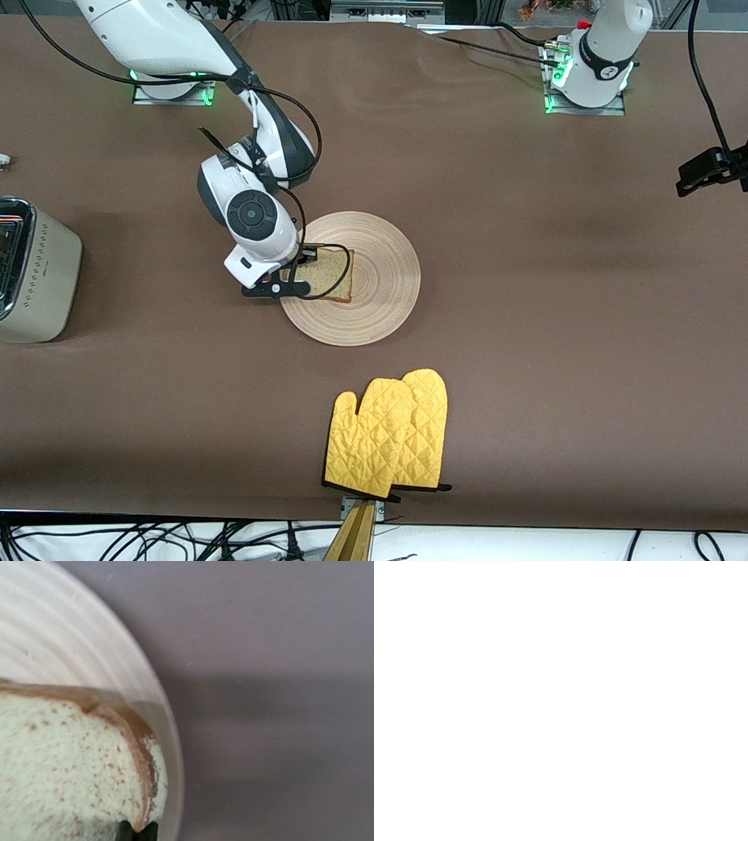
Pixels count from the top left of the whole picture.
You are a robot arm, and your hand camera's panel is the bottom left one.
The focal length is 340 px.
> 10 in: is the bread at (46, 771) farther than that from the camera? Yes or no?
no
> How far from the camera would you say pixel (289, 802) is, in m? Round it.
0.25 m
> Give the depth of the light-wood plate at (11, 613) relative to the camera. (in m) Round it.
0.18 m
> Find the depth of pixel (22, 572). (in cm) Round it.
17 cm
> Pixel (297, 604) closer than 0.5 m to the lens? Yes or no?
yes
